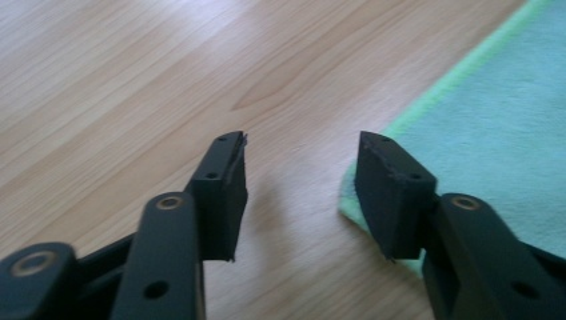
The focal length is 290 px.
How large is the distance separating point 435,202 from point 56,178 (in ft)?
0.545

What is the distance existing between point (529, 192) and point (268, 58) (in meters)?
0.125

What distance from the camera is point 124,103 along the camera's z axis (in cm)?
15.3

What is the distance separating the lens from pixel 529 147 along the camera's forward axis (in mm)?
113

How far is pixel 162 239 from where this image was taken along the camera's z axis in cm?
6.1

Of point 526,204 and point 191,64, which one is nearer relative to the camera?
point 526,204

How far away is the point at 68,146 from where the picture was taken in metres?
0.148

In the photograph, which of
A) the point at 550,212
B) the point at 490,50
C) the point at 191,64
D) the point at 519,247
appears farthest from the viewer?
the point at 191,64

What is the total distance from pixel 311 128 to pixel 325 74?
1.19 inches

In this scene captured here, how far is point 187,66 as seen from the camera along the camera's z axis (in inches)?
6.12

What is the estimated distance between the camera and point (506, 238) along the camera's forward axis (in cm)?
6.0

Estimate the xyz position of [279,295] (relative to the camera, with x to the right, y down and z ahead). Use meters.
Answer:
(-0.001, 0.050, 0.107)

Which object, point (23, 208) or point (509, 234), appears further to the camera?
point (23, 208)

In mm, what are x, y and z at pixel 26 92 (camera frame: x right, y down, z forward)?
(-150, -39, 168)

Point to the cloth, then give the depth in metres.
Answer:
(494, 114), 0.120 metres

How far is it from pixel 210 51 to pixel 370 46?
8.4cm

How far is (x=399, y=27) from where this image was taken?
0.470ft

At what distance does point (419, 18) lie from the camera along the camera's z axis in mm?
144
